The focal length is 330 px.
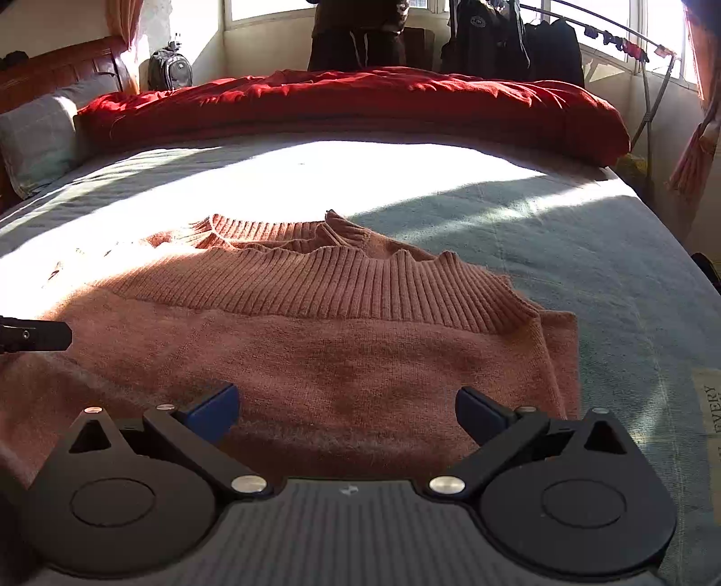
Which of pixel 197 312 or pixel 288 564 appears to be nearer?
pixel 288 564

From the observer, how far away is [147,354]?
18.4 cm

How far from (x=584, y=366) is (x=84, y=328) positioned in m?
0.380

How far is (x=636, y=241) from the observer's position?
0.351m

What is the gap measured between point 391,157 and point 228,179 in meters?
0.267

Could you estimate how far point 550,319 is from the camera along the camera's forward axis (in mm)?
211

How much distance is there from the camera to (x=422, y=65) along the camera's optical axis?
4.677 ft

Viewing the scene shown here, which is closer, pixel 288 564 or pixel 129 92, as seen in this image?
pixel 288 564

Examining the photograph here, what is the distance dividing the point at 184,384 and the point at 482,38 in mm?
1591

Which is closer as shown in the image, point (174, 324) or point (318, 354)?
point (318, 354)

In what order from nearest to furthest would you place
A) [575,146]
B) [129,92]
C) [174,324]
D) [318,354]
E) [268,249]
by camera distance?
[318,354] → [174,324] → [268,249] → [575,146] → [129,92]

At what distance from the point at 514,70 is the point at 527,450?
1.613 m

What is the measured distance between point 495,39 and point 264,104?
1096 millimetres

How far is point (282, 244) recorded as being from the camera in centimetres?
29.6

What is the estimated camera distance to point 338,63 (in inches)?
39.49

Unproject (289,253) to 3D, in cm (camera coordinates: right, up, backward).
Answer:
(-5.1, 4.6, -27.6)

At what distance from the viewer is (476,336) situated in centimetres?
19.6

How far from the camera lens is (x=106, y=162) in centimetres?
75.8

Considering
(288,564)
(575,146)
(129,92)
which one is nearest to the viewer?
(288,564)

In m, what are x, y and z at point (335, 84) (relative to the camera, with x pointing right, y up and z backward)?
(-0.038, 0.545, -0.688)

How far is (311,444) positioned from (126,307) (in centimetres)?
18.8

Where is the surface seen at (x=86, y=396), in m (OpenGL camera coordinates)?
(-0.168, -0.056, -0.160)
